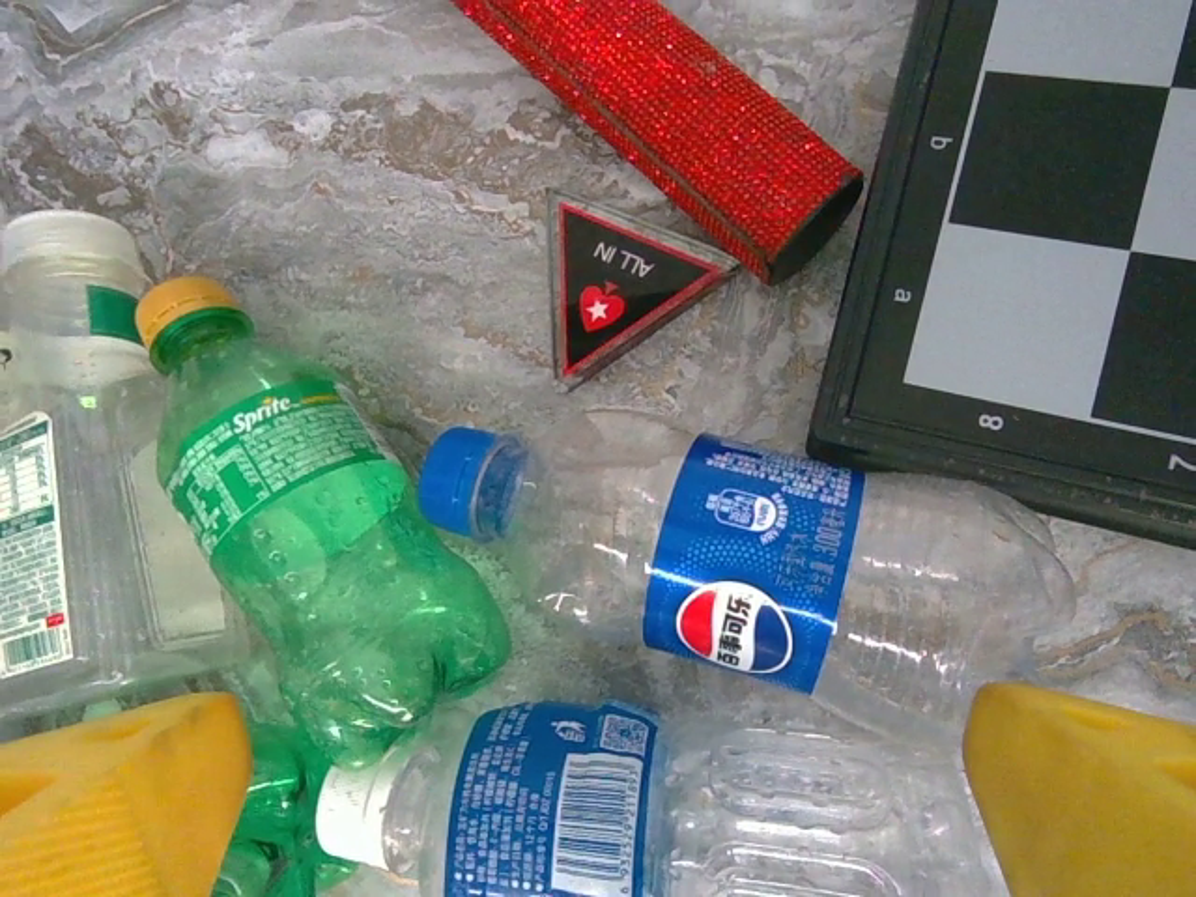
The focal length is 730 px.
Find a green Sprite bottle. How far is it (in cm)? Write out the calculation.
Position in the image: (320, 542)
Opposite edges: (208, 561), (380, 441)
Apparent span = sqrt((380 - 208)**2 + (561 - 441)**2) = 210 px
Actual span ~ 5.6 cm
Depth = focal length * actual span / apparent span = 730 * 5.6 / 210 = 19.5 cm
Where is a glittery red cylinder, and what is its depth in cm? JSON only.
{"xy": [673, 103], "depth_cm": 20.0}
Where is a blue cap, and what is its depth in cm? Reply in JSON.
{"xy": [455, 481], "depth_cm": 19.5}
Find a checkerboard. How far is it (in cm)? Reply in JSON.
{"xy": [1047, 225], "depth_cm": 17.0}
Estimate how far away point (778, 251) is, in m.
0.194
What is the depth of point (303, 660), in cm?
18.5
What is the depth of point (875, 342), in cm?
17.7
